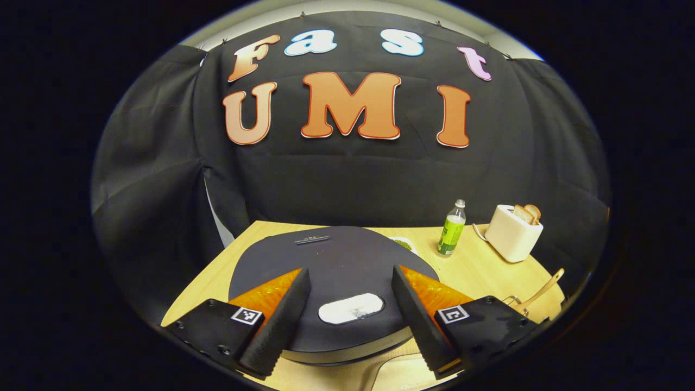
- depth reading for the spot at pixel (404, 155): 24.8 inches
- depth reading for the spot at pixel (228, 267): 16.7 inches
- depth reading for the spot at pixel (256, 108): 23.2 inches
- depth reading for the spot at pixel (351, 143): 24.8 inches
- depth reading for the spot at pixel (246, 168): 28.7 inches
